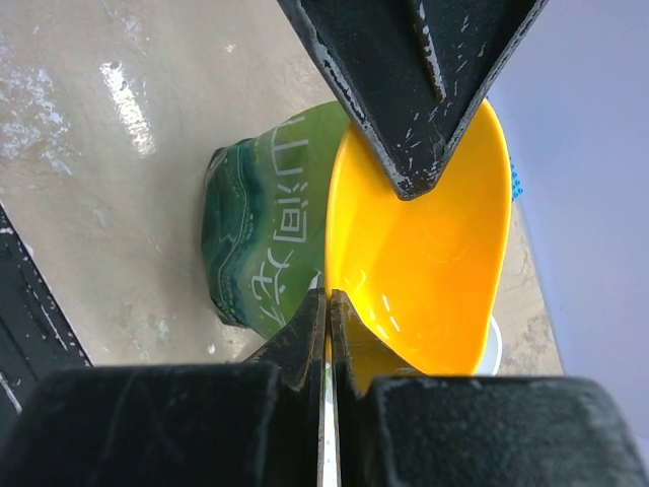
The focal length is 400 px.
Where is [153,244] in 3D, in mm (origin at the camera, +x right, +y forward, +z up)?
(-190, 422, 6)

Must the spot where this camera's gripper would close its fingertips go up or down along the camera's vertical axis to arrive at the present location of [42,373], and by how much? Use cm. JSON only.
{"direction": "down", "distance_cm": 9.8}

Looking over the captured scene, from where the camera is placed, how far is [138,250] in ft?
1.358

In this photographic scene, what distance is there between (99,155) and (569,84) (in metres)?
0.668

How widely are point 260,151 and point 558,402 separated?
299 mm

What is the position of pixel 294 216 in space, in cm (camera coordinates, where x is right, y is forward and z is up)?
(-2.8, 29.1, 2.4)

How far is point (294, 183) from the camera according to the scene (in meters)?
0.290

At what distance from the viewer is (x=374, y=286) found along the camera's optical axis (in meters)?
0.157

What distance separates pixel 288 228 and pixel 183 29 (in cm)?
29.8

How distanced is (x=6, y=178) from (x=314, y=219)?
0.983 ft

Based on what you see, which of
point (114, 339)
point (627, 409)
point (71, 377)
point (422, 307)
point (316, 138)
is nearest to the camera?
point (71, 377)

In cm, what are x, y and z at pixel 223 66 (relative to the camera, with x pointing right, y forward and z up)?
(-12.6, 45.9, 21.2)

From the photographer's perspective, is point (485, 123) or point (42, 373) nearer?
point (485, 123)

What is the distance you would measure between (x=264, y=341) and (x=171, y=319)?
11.2 cm

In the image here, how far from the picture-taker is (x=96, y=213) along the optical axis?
0.394 metres

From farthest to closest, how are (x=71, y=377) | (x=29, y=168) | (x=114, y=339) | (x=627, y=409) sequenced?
(x=627, y=409) → (x=114, y=339) → (x=29, y=168) → (x=71, y=377)

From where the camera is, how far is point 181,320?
0.436 meters

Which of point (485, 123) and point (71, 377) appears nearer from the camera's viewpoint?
point (71, 377)

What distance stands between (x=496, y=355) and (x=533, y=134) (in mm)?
393

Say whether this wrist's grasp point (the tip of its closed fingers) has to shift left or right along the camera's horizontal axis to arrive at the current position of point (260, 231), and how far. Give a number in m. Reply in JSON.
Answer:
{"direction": "left", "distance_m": 0.057}

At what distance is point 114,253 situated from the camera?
0.402 metres

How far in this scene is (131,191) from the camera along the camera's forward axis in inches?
16.15

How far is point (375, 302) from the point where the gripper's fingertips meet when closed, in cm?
2.1

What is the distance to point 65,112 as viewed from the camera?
1.247 ft

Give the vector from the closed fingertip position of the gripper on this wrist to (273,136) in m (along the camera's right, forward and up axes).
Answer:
(-0.043, 0.150, 0.103)

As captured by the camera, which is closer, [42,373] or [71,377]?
[71,377]

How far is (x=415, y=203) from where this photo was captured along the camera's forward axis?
5.56 inches
